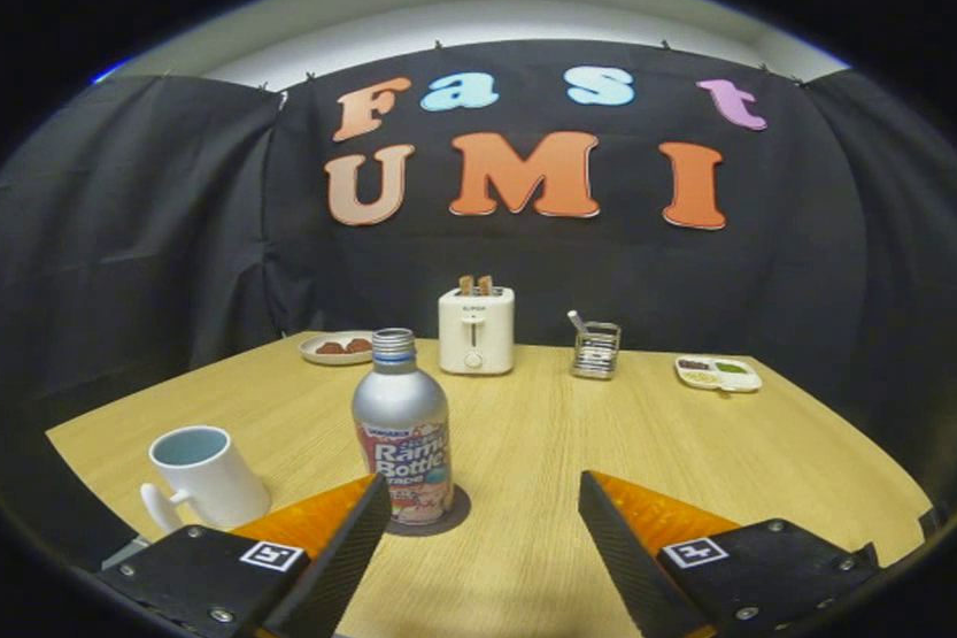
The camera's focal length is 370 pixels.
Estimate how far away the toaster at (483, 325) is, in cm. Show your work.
Real size: about 13.7 cm
Opposite edges: (438, 325), (512, 325)
Size in the image = 512 - 438 = 74 px
Distance = focal length * real size / size in the image = 370 * 13.7 / 74 = 68.5 cm
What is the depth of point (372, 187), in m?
0.94
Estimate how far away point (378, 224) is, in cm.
97.1
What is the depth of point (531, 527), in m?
0.27
